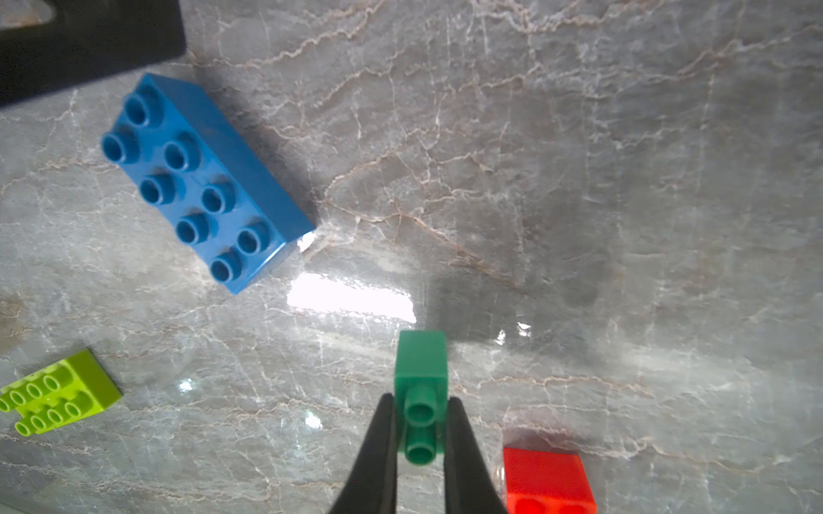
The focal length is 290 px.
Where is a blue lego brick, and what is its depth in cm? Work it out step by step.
Pixel: (193, 166)
Edges: (161, 212), (243, 140)
Span in pixels = √((243 - 161)² + (212 - 140)²) = 109 px
True span ≈ 3.7 cm
Depth = focal length · true span / span in pixels = 290 · 3.7 / 109 = 9.8 cm
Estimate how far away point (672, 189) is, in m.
0.09
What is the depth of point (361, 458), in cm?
7.2
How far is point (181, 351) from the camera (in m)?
0.14
